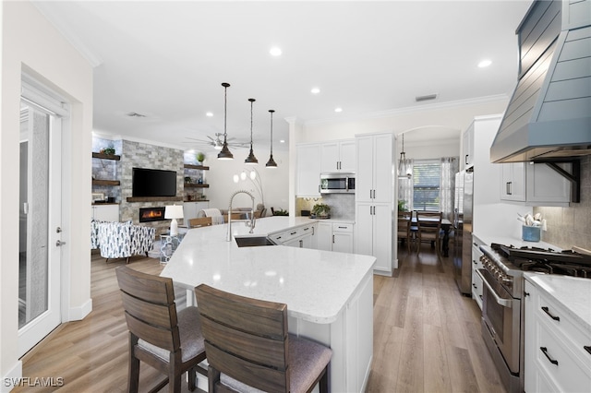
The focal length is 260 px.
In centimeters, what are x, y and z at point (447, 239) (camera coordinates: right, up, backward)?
(344, -97, -584)

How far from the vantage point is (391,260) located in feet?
14.5

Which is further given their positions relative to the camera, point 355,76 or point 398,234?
point 398,234

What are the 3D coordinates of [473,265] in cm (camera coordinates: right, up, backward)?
(222, -86, -321)

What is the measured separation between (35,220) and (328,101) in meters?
4.00

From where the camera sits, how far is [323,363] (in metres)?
1.25

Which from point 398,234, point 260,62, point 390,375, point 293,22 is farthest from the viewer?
point 398,234

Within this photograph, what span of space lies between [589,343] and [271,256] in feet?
5.75

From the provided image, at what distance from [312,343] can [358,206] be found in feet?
11.5

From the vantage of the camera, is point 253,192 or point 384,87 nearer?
point 384,87

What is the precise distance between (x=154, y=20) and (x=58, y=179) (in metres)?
1.90

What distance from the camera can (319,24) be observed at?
2365 millimetres

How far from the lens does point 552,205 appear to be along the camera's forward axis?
230 cm

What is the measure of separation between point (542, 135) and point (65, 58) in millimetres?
3884

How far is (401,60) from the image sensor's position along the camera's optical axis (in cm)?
297

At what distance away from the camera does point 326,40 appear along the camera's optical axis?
8.52ft

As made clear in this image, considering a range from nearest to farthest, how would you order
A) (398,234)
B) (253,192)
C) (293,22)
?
(293,22) → (398,234) → (253,192)

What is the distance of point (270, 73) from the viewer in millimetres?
3332

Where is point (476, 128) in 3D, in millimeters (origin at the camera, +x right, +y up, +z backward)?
(2206, 825, -3131)

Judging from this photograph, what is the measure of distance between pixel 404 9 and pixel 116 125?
644 centimetres

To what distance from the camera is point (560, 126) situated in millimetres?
1430

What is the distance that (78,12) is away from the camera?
2.22 metres

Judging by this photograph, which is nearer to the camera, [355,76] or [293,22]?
[293,22]
